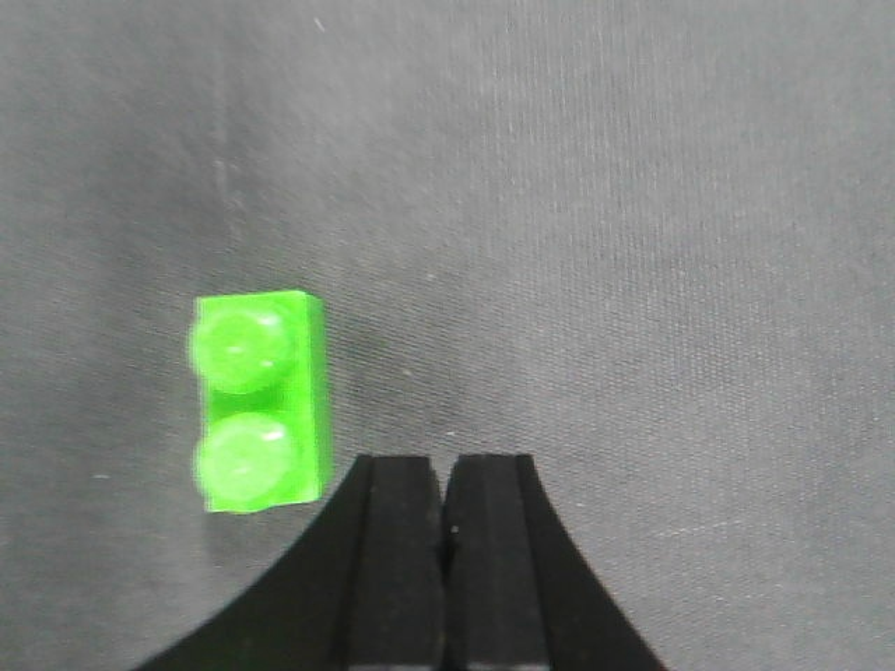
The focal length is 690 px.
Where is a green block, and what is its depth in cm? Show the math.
Position in the image: (256, 343)
Endpoints: (257, 293), (264, 507)
Size in pixels = √((264 − 257)² + (507 − 293)²) = 214 px
Real size ≈ 6.1 cm
Distance from the camera = focal length × real size ÷ size in pixels = 690 × 6.1 ÷ 214 = 19.7 cm
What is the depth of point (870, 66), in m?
0.249
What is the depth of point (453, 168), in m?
0.244
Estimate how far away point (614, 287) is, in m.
0.241
